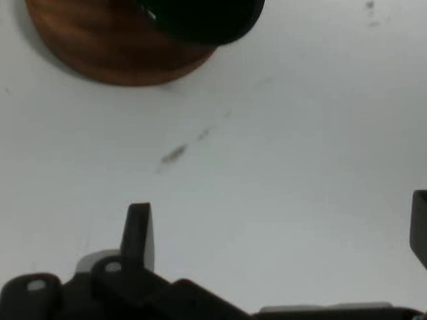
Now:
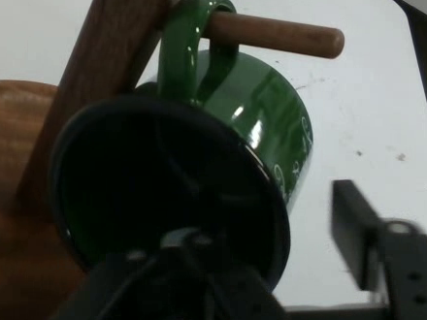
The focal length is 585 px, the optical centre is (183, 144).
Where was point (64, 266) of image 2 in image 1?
[147, 36]
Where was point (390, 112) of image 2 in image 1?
out of view
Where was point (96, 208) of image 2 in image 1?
out of view
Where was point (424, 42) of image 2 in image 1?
out of view
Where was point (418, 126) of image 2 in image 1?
out of view
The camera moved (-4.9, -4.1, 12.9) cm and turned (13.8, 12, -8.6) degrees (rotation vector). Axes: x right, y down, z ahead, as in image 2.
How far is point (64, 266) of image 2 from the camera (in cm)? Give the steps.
Same point in image 1: (147, 36)
Lens distortion: small
Corrected for the turn = (147, 36) rotated by (-13.8, -12, 8.6) degrees = (29, 163)
Parallax in y = 163 - 266 = -103 px
Pixels from centre = 163 - 144 = 19 px
Depth = (focal length * move down - pixels from centre * move ahead) / parallax = (585 * (-4.1) - 19 * 12.9) / (-103) = (-2398.5 - 245.1) / (-103) = -2643.6 / (-103) = 25.7 cm
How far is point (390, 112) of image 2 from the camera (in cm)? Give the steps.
Same point in image 1: out of view, so can't triangulate
Estimated depth ≈ 51.3 cm
